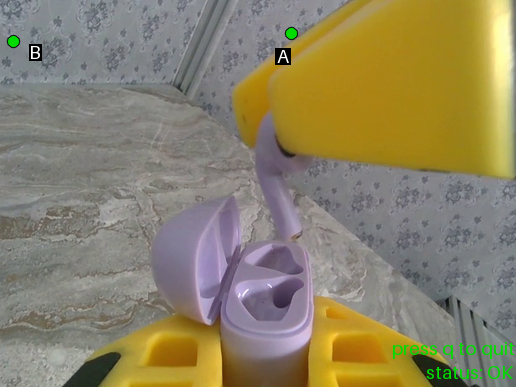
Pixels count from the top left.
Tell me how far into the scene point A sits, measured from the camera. 645 mm
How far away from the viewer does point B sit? 430 mm
